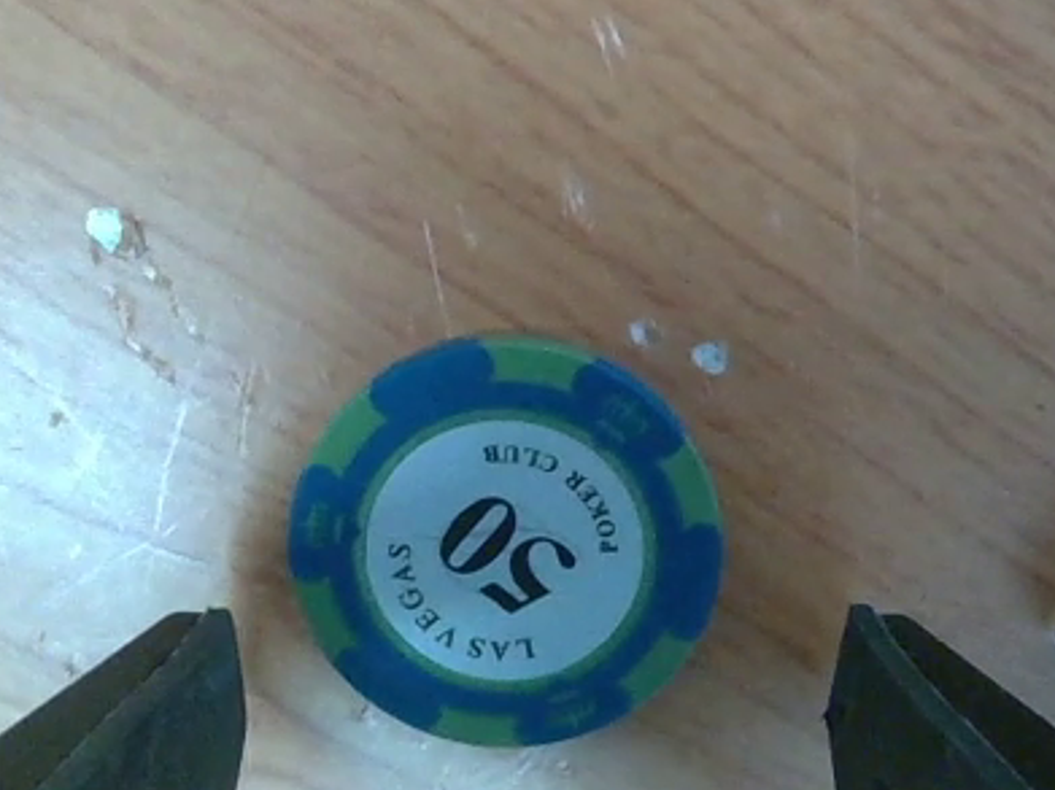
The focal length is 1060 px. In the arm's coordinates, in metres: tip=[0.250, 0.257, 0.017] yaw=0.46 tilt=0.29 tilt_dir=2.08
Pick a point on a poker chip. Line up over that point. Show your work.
Poker chip: pixel (505, 540)
Spot straight below the gripper: (537, 647)
Offset right in the image ≈ -0.002 m
Offset up in the image ≈ 0.011 m
Image right, in the arm's axes = (cos(yaw), sin(yaw)) = (cos(0.46), sin(0.46)) = (0.896, 0.444)
Image up, in the arm's axes = (-sin(yaw), cos(yaw)) = (-0.444, 0.896)
Move = offset right × image right + offset up × image up = -0.002 × (0.896, 0.444) + 0.011 × (-0.444, 0.896) = (-0.007, 0.009) m
Target = tip + move = (0.250, 0.257) + (-0.007, 0.009) = (0.243, 0.266) m
Distance to move = √((-0.007)² + 0.009²) = 0.011 m
Lined up to begin with (within 0.02 m)? 0.011 < 0.02, so yes
